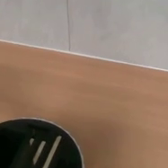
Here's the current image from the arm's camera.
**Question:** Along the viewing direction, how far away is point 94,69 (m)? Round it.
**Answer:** 0.78m

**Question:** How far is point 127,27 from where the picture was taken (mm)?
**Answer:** 698mm

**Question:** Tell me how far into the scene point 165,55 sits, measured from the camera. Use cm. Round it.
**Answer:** 71cm

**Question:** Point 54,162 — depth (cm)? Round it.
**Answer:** 33cm

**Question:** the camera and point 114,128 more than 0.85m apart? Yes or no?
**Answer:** no

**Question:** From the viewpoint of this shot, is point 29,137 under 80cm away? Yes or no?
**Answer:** yes

